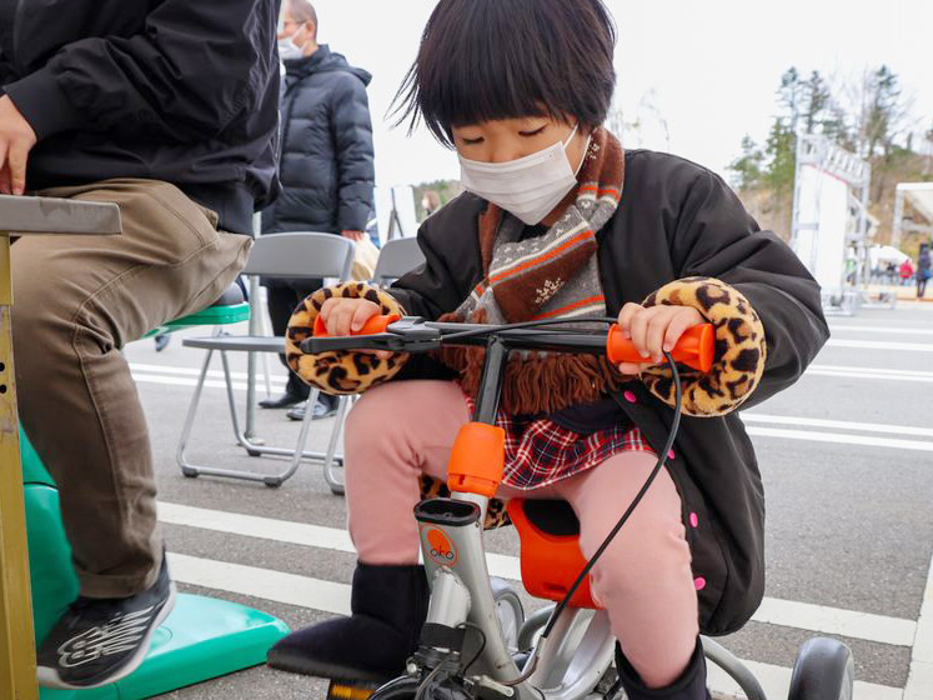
> From the camera's point of view, which is nearer: the striped knit scarf at (545,288) or the leopard print hand cover at (727,349)? Answer in a sentence.
The leopard print hand cover is nearer.
> Is the striped knit scarf at (545,288) small enough across to fit a 2.1 inches opening? (Y/N)
N
> The white face mask at (523,180) and the black sneaker at (103,638): which of them is farther from the lens? Tell me briefly.
The black sneaker, by depth.
